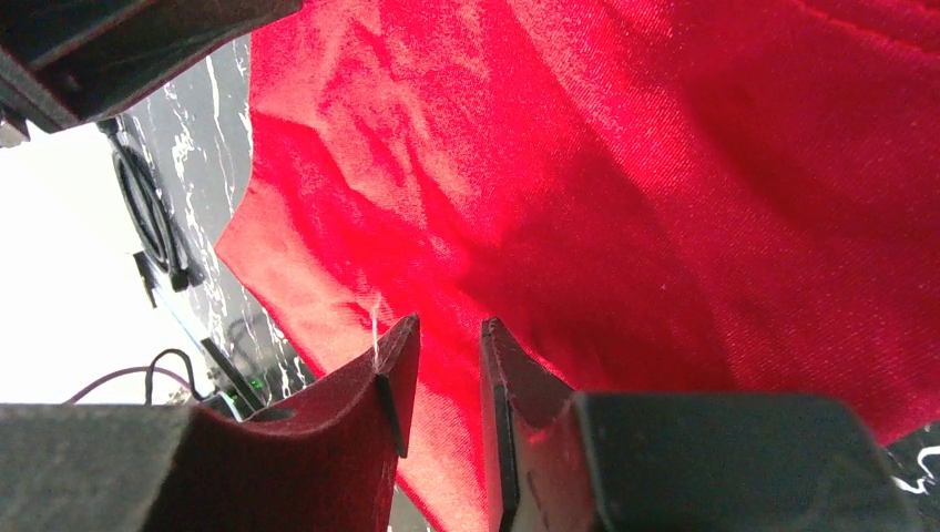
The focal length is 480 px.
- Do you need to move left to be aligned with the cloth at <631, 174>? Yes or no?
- no
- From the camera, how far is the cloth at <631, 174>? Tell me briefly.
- About 0.107 metres from the camera.
